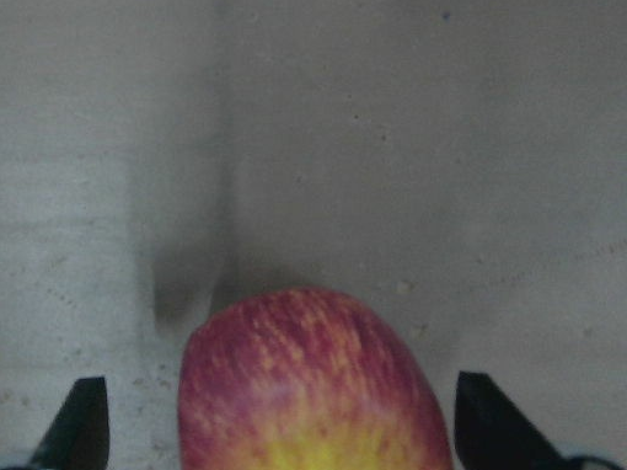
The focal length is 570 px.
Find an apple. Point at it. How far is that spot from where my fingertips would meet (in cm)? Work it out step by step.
Where the fingertips would meet: at (278, 389), depth ≈ 16.0 cm
Apple: at (300, 386), depth ≈ 10.9 cm
Forward = object depth - fingertip depth = 10.9 - 16.0 = -5.1 cm
Right of the fingertips ≈ 0.1 cm
Down from the fingertips ≈ -1.9 cm
Distance = √(forward² + right² + down²) = √((-5.1)² + 0.1² + (-1.9)²) = 5.4 cm
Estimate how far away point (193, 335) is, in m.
0.138
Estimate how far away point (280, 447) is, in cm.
10.7
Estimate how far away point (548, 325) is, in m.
0.165
